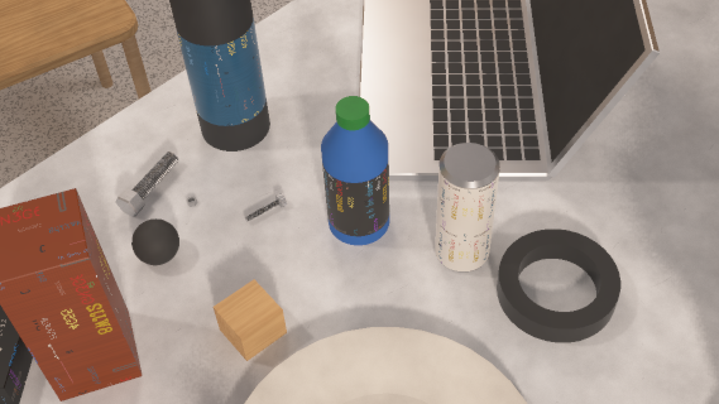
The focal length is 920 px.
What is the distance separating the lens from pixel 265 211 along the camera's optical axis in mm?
934

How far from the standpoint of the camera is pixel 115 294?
797mm

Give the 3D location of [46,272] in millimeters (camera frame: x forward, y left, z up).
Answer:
(682, 230, -51)

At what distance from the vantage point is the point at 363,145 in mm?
816

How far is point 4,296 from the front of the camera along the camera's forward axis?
2.254ft

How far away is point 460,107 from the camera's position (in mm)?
1007

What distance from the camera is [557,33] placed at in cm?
100.6

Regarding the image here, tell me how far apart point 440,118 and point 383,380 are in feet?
1.050

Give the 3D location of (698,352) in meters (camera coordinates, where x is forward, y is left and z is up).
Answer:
(0.822, -0.305, -0.136)

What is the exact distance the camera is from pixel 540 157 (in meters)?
0.959

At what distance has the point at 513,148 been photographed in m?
0.968

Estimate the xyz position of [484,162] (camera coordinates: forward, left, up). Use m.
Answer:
(0.796, -0.109, 0.035)

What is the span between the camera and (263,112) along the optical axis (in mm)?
984
